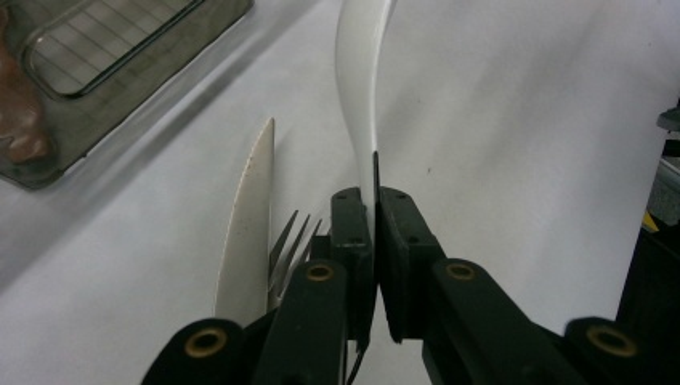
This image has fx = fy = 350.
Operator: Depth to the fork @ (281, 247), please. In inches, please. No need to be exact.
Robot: Around 6 inches.
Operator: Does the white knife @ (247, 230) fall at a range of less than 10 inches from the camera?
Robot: yep
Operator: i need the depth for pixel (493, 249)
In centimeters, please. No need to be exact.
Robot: The camera is 18 centimeters from pixel (493, 249).
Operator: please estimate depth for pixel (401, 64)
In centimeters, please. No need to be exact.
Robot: Its depth is about 21 centimeters.
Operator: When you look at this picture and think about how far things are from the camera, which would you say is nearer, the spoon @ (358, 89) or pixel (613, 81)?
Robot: Going with the spoon @ (358, 89).
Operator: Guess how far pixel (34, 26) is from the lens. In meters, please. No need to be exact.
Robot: It's 0.10 meters away.
